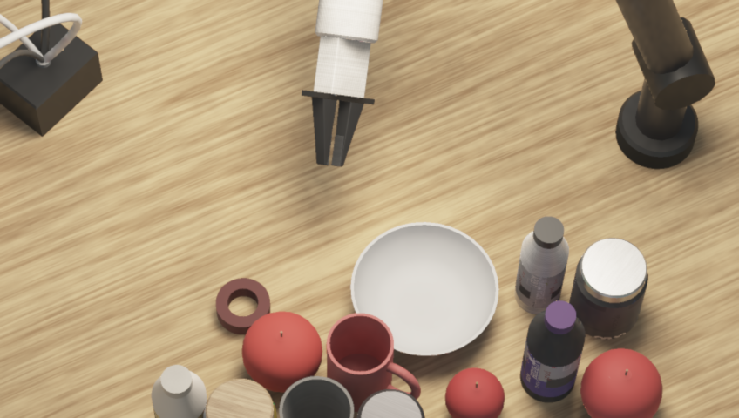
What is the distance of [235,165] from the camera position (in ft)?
7.968

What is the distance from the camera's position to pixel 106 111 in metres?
2.458

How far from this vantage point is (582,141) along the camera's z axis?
2449 mm

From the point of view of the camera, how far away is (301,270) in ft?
7.780

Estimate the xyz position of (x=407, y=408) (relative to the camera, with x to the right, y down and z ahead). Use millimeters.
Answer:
(36, 192, 2168)

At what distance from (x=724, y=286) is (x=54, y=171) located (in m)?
0.724

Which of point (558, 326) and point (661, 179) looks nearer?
point (558, 326)

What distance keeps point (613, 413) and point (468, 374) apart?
0.493 ft

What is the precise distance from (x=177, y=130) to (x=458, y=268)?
1.141ft

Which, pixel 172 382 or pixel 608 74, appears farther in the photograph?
pixel 608 74

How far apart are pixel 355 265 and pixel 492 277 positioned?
14.2 cm

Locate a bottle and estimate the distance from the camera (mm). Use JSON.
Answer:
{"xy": [552, 353], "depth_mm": 2206}

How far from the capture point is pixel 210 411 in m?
2.166

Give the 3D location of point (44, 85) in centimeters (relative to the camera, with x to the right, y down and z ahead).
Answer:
(-34.7, -13.1, 239.9)

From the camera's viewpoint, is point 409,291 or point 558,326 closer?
point 558,326

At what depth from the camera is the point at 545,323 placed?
218.9cm

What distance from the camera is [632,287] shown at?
2.255 metres

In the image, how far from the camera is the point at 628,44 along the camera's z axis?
2.508 m
